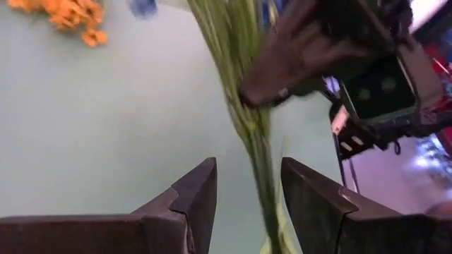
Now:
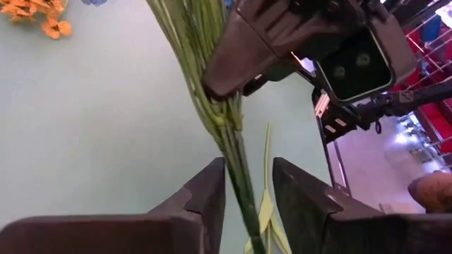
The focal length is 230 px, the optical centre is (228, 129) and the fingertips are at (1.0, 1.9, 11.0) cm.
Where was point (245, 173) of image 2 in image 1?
[269, 177]
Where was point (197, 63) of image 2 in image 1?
[235, 74]
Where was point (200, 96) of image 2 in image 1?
[235, 103]
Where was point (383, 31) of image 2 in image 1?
[410, 59]
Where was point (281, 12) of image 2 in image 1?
[314, 34]
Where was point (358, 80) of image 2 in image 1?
[381, 103]
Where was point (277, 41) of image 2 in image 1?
[309, 60]
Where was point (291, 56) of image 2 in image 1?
[318, 75]
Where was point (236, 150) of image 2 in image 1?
[263, 156]
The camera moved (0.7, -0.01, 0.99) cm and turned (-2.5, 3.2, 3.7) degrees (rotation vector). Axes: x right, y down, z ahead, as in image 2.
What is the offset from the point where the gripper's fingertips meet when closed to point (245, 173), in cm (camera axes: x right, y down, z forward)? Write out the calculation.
In image 1: (269, 177)
Lens distortion: small
Corrected for the turn = (269, 177) rotated by (2.5, -3.2, -3.7) degrees = (258, 164)
Shift in x = 258 - 245 = 13 px
Pixels from centre = 258 - 228 = 30 px
Depth = (focal length × move right - pixels from centre × move ahead) / shift = (230 × 0.7 - 30 × 0.99) / 13 = (161 - 29.7) / 13 = 131.3 / 13 = 10.1 cm
Right of the camera = (x - centre x) × depth / focal length = (245 - 228) × 10.1 / 230 = 0.7 cm
Down from the camera = (y - centre y) × depth / focal length = (173 - 129) × 10.1 / 230 = 1.9 cm
From the fingertips = (right, down, depth) - fingertips = (0.7, 1.9, 10.1) - (1.0, 1.9, 11.0) = (-0.3, 0.0, -0.9) cm
Between the fingers? yes
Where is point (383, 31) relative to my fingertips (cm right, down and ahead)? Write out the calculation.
In image 1: (410, 59)
Lens distortion: small
Corrected for the turn = (410, 59) rotated by (2.5, -3.2, -3.7) degrees = (388, 40)
Shift in y = 40 - 31 = 9 px, too small to triangulate
Estimated depth ≈ 13.8 cm
Right of the camera ≈ 9.5 cm
Down from the camera ≈ -6.0 cm
From the fingertips = (right, down, depth) - fingertips = (9.5, -6.0, 13.8) - (1.0, 1.9, 11.0) = (8.5, -7.9, 2.8) cm
Between the fingers? no
